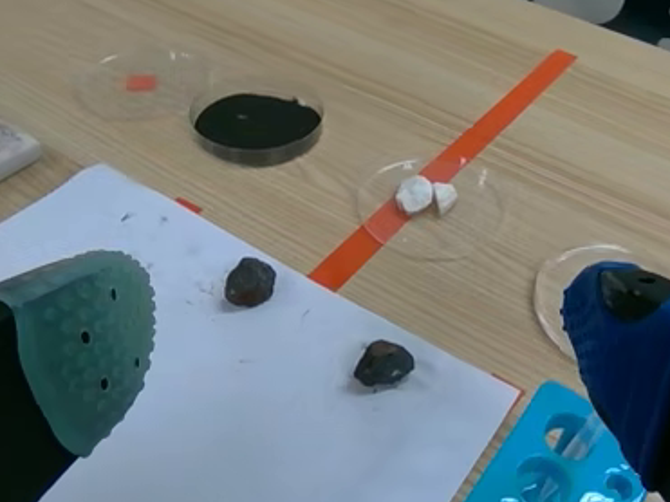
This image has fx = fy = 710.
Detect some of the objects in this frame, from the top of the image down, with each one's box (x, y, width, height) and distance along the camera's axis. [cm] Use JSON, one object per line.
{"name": "clear petri dish", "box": [76, 45, 133, 74], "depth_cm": 51.4}
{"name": "petri dish with black powder", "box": [190, 79, 133, 87], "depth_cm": 48.5}
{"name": "clear petri dish", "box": [356, 159, 150, 101], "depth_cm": 44.2}
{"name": "white stone", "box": [395, 175, 38, 42], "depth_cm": 43.2}
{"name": "white stone", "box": [433, 182, 26, 35], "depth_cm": 43.5}
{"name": "clear petri dish", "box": [533, 244, 106, 115], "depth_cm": 41.3}
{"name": "dark rock", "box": [224, 256, 52, 51], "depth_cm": 37.1}
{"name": "dark rock", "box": [354, 339, 61, 47], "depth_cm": 34.0}

